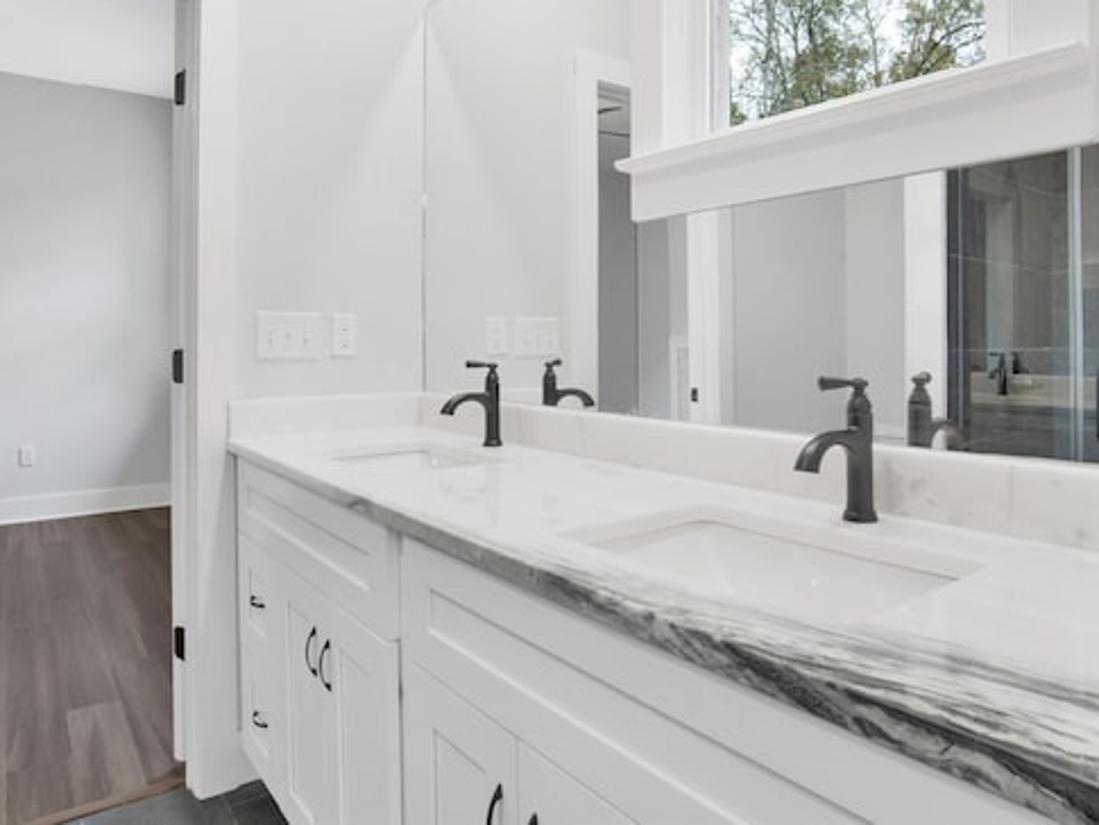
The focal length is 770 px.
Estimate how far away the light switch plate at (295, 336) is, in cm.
205.7
